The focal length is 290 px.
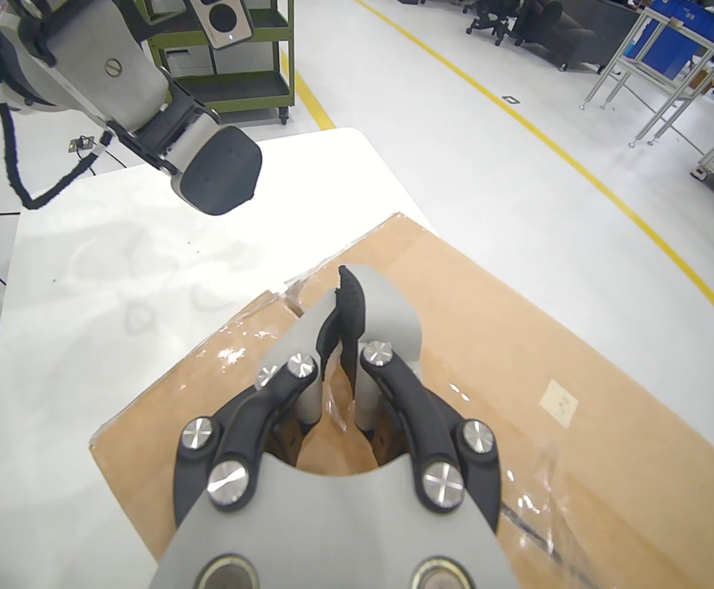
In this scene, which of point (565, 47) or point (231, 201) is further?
point (565, 47)

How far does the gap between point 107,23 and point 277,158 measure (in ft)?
1.254

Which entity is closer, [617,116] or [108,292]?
[108,292]

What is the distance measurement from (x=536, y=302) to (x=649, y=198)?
1243mm

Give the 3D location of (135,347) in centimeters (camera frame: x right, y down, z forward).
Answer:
(-25.0, 5.9, 30.3)

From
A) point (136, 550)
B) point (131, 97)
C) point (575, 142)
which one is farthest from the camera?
point (575, 142)

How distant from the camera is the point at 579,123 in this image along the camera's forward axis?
1895 millimetres

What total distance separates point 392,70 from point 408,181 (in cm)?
121.7

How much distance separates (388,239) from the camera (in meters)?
0.203

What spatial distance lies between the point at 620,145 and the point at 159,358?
276.6 cm

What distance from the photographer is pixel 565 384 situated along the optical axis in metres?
0.153

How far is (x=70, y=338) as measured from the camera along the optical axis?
11.70 inches

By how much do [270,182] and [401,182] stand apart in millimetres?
1052

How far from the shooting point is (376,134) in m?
1.542

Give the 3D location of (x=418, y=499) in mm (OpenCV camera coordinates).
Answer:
(12, 41, 56)

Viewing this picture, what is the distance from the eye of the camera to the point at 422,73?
1985mm

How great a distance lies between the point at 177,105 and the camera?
15.8 cm

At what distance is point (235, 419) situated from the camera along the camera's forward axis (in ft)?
0.223

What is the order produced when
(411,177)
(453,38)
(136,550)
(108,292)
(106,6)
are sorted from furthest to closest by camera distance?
(453,38) → (411,177) → (108,292) → (136,550) → (106,6)

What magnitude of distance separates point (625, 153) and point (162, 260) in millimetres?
2664

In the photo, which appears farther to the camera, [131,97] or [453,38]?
[453,38]

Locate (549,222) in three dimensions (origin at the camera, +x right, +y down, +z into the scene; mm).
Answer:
(941, -356, 1357)

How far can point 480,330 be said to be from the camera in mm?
170
